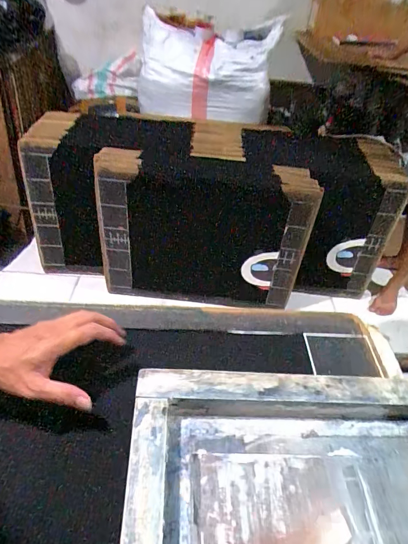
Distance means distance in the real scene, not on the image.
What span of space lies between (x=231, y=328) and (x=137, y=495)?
0.873 feet

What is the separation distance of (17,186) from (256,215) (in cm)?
112.7

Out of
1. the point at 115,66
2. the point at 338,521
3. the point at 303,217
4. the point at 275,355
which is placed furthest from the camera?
the point at 115,66

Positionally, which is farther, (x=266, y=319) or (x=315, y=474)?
(x=266, y=319)

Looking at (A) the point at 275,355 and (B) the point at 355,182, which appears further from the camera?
(B) the point at 355,182

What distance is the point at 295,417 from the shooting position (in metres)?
0.424

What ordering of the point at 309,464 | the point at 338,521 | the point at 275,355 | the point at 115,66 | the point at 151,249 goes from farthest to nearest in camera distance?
the point at 115,66
the point at 151,249
the point at 275,355
the point at 309,464
the point at 338,521

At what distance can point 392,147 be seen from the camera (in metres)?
1.693

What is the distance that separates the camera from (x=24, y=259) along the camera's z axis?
1631 millimetres

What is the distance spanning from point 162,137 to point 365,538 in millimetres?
1429

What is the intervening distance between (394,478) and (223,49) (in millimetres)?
1457

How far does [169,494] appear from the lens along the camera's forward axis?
0.356m

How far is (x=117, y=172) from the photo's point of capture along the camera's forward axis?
1246 millimetres

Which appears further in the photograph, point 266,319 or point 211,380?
point 266,319

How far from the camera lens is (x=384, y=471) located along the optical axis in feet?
1.307

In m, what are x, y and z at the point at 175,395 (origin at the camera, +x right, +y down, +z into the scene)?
(-0.033, 0.140, 0.394)

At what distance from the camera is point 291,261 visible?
1.404 m

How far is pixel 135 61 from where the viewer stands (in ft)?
5.528

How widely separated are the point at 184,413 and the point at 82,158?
1.255 metres

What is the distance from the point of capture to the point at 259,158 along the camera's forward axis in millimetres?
1359

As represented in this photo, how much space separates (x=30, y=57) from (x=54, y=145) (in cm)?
54.4

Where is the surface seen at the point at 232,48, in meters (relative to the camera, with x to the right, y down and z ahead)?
(0.109, -0.864, 1.338)

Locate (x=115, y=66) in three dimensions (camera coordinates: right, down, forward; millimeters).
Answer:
(-486, -1129, 1902)
